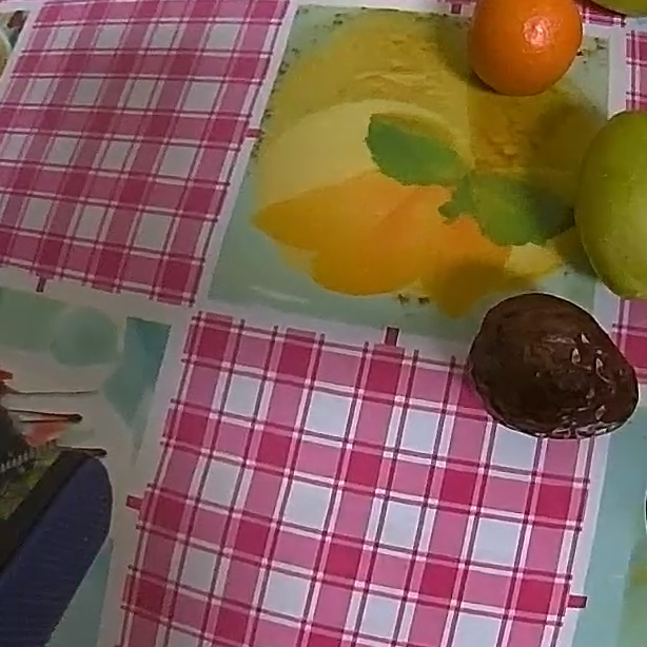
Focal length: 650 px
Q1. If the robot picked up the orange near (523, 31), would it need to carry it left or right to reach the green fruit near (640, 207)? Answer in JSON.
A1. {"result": "right"}

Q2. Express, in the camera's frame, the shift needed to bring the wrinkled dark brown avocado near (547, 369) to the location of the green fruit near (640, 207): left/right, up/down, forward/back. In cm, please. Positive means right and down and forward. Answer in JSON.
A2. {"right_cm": 2.7, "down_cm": -3.9, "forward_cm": 0.7}

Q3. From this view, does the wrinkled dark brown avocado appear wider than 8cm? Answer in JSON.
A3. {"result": false}

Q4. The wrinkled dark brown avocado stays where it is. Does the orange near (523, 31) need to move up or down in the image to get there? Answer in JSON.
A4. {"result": "down"}

